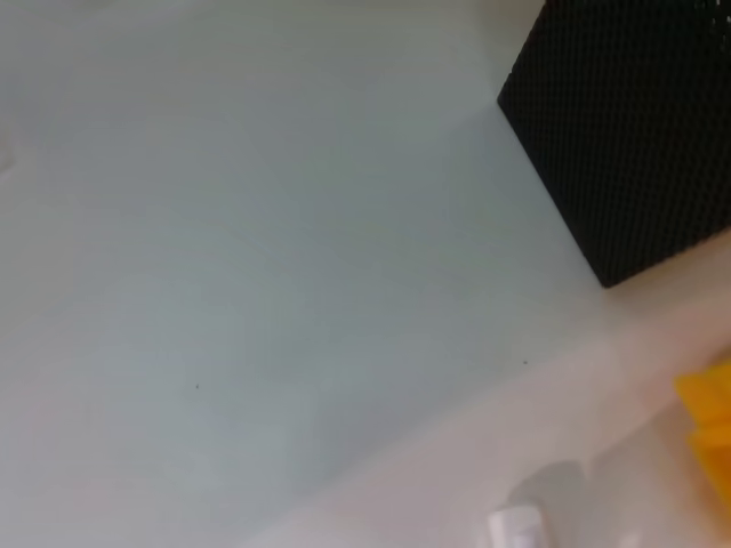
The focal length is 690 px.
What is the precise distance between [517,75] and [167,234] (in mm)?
115

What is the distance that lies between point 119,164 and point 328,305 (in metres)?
0.08

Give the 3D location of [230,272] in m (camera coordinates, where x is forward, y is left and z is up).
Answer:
(0.209, 0.043, 0.001)

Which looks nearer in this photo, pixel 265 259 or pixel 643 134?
pixel 643 134

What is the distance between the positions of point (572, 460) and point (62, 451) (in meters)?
0.15

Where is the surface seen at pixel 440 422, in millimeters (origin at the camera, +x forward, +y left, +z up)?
(203, -20, -43)

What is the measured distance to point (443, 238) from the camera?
0.21 m

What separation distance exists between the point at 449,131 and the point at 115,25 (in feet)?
0.37

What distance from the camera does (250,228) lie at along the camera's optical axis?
0.21m

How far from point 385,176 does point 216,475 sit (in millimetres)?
103

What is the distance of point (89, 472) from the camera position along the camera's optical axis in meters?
0.20

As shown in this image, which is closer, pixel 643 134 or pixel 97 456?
pixel 643 134

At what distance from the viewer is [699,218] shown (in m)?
0.16

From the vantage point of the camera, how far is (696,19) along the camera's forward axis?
5.15 inches

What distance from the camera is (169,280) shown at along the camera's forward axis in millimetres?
208

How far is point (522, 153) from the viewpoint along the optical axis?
0.22 meters

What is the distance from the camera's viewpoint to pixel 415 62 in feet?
0.75

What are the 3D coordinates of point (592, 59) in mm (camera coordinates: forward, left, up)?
(167, -52, 52)

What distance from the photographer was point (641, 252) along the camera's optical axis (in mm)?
184

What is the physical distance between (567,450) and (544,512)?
19 mm
